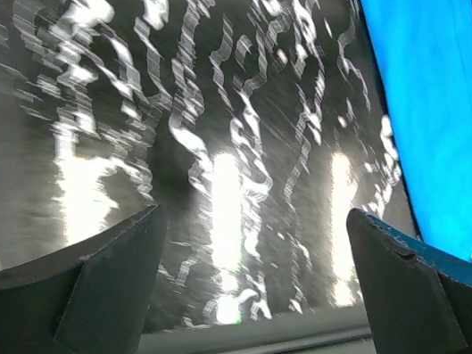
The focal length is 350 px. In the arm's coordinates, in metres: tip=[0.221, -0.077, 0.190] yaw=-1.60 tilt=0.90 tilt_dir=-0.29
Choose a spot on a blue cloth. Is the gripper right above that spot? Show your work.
Blue cloth: pixel (447, 19)
Where the gripper would land: (199, 191)
Offset right in the image ~ 0.279 m
Offset up in the image ~ 0.195 m
Image right, in the arm's axes = (cos(yaw), sin(yaw)) = (cos(-1.60), sin(-1.60)) = (-0.029, -1.000)
Image up, in the arm's axes = (-sin(yaw), cos(yaw)) = (1.000, -0.029)
Move = offset right * image right + offset up * image up = 0.279 * (-0.029, -1.000) + 0.195 * (1.000, -0.029) = (0.187, -0.285) m
Target = tip + move = (0.221, -0.077) + (0.187, -0.285) = (0.408, -0.362) m
Distance to move = sqrt(0.187**2 + (-0.285)**2) = 0.341 m
Lined up (within 0.02 m)? 0.341 >= 0.02, so no
